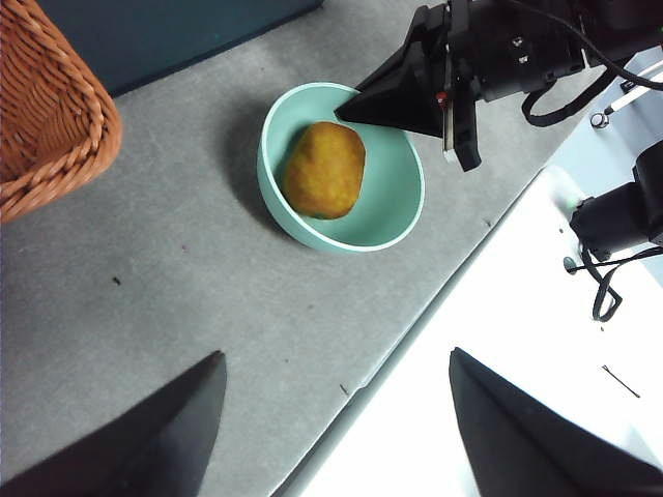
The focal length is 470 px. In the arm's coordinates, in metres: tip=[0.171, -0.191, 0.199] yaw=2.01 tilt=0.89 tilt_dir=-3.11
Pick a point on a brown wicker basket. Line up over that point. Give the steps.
Brown wicker basket: at (41, 115)
Spot straight below the gripper: (206, 421)
Offset right in the picture ≈ -0.111 m
Offset up in the picture ≈ 0.146 m
Picture right, in the arm's axes = (cos(yaw), sin(yaw)) = (cos(2.01), sin(2.01)) = (-0.425, 0.905)
Picture up, in the arm's axes = (-sin(yaw), cos(yaw)) = (-0.905, -0.425)
Move = offset right × picture right + offset up × picture up = -0.111 × (-0.425, 0.905) + 0.146 × (-0.905, -0.425) = (-0.085, -0.163) m
New position = tip + move = (0.171, -0.191) + (-0.085, -0.163) = (0.086, -0.354) m
Length of the move = √((-0.085)² + (-0.163)²) = 0.184 m
Lined up before the move (within 0.02 m)? 0.184 ≥ 0.02, so no
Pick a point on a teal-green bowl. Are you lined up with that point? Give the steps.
Teal-green bowl: at (399, 212)
Spot straight below the gripper: (206, 421)
Offset right in the picture ≈ 0.110 m
Offset up in the picture ≈ 0.138 m
Picture right, in the arm's axes = (cos(yaw), sin(yaw)) = (cos(2.01), sin(2.01)) = (-0.425, 0.905)
Picture up, in the arm's axes = (-sin(yaw), cos(yaw)) = (-0.905, -0.425)
Move = offset right × picture right + offset up × picture up = 0.110 × (-0.425, 0.905) + 0.138 × (-0.905, -0.425) = (-0.172, 0.041) m
New position = tip + move = (0.171, -0.191) + (-0.172, 0.041) = (-0.001, -0.150) m
Length of the move = √((-0.172)² + 0.041²) = 0.177 m
Lined up (within 0.02 m)? 0.177 ≥ 0.02, so no
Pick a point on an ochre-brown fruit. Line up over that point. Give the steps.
Ochre-brown fruit: at (323, 169)
Spot straight below the gripper: (206, 421)
Offset right in the picture ≈ 0.049 m
Offset up in the picture ≈ 0.155 m
Picture right, in the arm's axes = (cos(yaw), sin(yaw)) = (cos(2.01), sin(2.01)) = (-0.425, 0.905)
Picture up, in the arm's axes = (-sin(yaw), cos(yaw)) = (-0.905, -0.425)
Move = offset right × picture right + offset up × picture up = 0.049 × (-0.425, 0.905) + 0.155 × (-0.905, -0.425) = (-0.161, -0.022) m
New position = tip + move = (0.171, -0.191) + (-0.161, -0.022) = (0.010, -0.213) m
Length of the move = √((-0.161)² + (-0.022)²) = 0.162 m
Lined up before the move (within 0.02 m)? 0.162 ≥ 0.02, so no
